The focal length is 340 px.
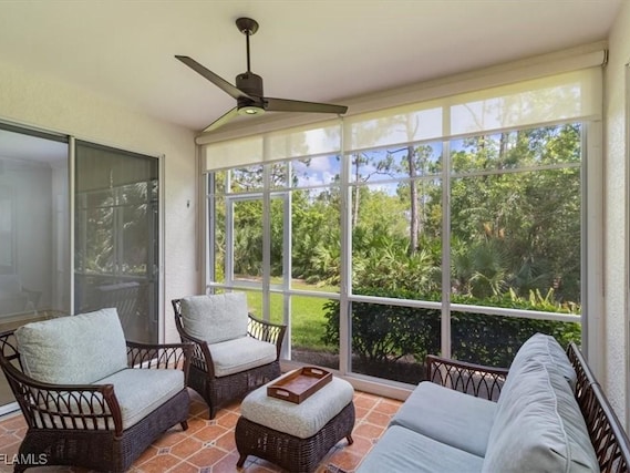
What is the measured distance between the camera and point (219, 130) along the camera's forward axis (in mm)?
4270

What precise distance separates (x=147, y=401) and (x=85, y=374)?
0.47m

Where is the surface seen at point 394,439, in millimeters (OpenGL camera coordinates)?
(381, -963, -1616)

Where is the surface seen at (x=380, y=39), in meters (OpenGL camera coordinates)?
(0.46, 1.38, -2.39)

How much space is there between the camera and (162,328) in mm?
4090

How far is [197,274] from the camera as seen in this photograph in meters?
4.51

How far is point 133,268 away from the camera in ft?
12.7

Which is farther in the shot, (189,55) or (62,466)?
(189,55)

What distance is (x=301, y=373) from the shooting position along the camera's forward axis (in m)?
2.44

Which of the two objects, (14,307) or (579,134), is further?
(14,307)

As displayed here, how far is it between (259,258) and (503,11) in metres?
3.19

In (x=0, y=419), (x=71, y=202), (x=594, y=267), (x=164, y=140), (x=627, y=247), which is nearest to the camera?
(x=627, y=247)

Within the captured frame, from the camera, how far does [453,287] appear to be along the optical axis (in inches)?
116

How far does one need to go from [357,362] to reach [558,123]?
269 cm

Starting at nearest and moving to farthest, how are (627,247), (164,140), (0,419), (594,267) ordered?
(627,247) < (594,267) < (0,419) < (164,140)

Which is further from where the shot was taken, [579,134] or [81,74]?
[81,74]

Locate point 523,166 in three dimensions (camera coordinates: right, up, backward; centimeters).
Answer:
(166, 55, -267)

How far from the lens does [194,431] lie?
8.48ft

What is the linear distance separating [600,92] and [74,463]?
411 cm

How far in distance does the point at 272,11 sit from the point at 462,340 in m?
2.86

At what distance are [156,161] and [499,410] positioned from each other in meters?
4.08

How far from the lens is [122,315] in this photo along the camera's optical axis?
3.77 m

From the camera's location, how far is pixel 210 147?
14.4 ft
